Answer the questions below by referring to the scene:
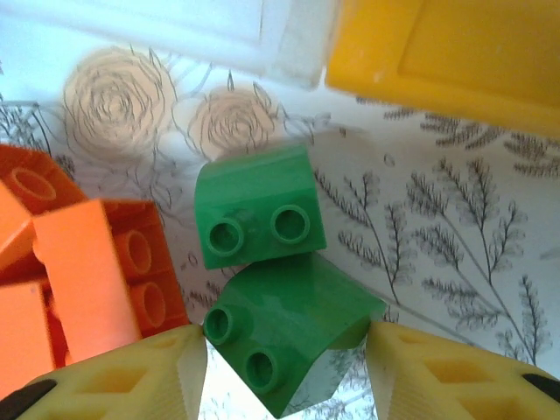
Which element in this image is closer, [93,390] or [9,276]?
[93,390]

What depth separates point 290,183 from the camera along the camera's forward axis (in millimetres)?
86

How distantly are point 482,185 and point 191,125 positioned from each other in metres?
0.098

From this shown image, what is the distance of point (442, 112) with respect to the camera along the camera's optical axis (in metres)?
0.085

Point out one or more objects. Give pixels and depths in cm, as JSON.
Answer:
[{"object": "tilted green lego", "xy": [289, 332], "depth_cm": 8.0}]

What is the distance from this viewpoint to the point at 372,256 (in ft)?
0.367

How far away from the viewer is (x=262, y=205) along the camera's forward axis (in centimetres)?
8.4

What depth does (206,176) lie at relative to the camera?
0.094 metres

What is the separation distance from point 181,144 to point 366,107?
0.206 ft

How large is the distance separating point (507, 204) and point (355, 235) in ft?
0.162

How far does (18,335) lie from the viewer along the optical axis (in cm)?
8.8

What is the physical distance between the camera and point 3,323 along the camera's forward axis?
0.290 feet

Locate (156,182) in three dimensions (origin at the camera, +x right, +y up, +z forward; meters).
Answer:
(-0.043, 0.009, 0.117)

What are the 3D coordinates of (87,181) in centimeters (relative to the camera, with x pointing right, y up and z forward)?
(-6.8, 1.0, 11.8)

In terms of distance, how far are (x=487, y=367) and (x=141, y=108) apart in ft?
0.398

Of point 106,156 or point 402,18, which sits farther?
point 106,156

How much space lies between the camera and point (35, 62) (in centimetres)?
11.9

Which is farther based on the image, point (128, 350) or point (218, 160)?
point (218, 160)
